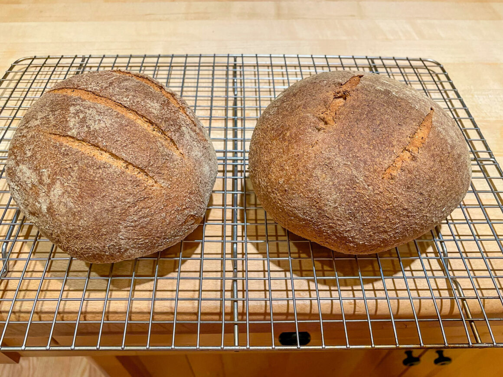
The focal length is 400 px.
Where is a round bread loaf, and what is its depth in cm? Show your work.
Location: (357, 161)
Edges: (250, 149), (469, 175)
Apparent size = sqrt((469 - 250)^2 + (175 - 149)^2) = 221 px
Real size: about 19.6 cm
Depth = focal length * real size / apparent size = 400 * 19.6 / 221 = 35.5 cm
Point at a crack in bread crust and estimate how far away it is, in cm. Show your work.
Location: (123, 112)
Edges: (52, 89), (182, 153)
Apparent size = sqrt((182 - 52)^2 + (153 - 89)^2) = 145 px
Real size: about 13.3 cm
Depth = focal length * real size / apparent size = 400 * 13.3 / 145 = 36.7 cm
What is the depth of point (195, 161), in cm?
38.0
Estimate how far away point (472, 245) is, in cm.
42.9
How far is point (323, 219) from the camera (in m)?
0.35
